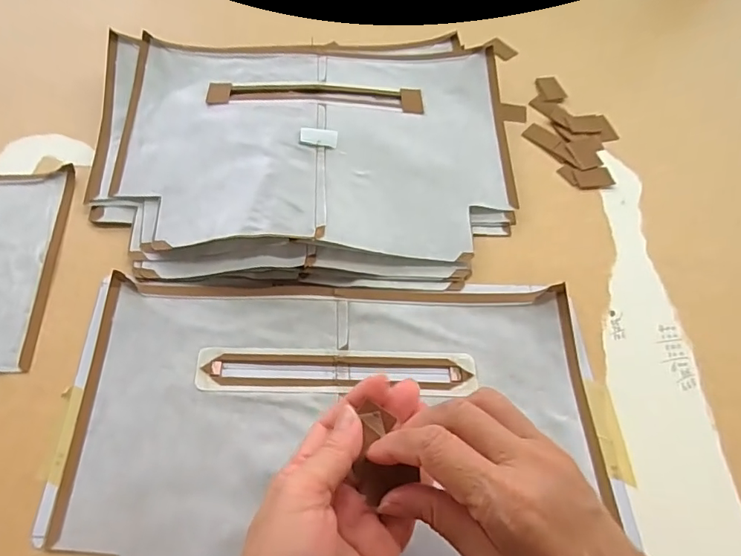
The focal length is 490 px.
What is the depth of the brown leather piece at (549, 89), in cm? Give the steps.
Opposite edges: (538, 94), (567, 94)
Actual span ~ 2.9 cm
Apparent span = 567 - 538 = 29 px
Distance from the camera = focal length * actual span / apparent span = 490 * 2.9 / 29 = 49.0 cm
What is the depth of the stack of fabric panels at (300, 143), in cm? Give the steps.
Opposite edges: (90, 172), (514, 178)
Actual span ~ 37.7 cm
Apparent span = sqrt((514 - 90)**2 + (178 - 172)**2) = 424 px
Distance from the camera = focal length * actual span / apparent span = 490 * 37.7 / 424 = 43.6 cm
